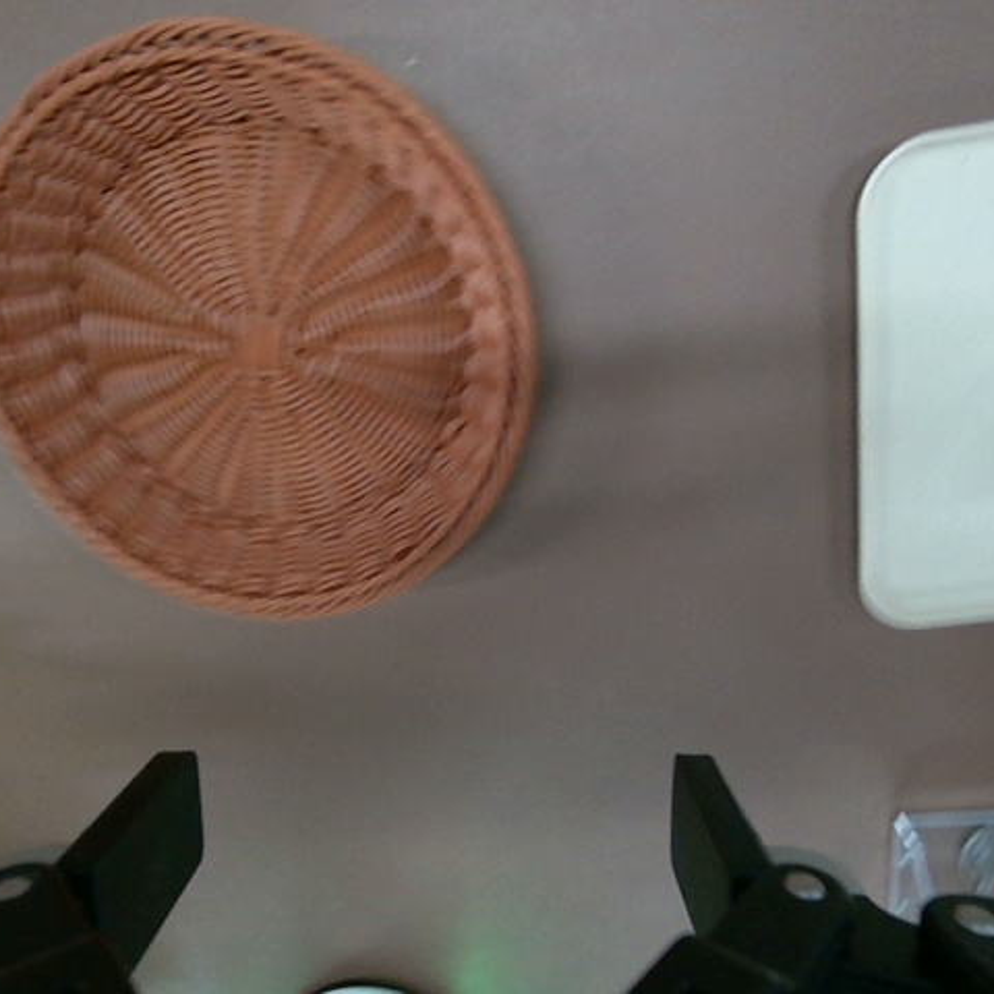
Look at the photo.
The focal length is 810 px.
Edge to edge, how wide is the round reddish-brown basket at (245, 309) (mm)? approximately 285 mm
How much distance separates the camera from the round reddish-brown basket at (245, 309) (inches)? approximately 16.8 in
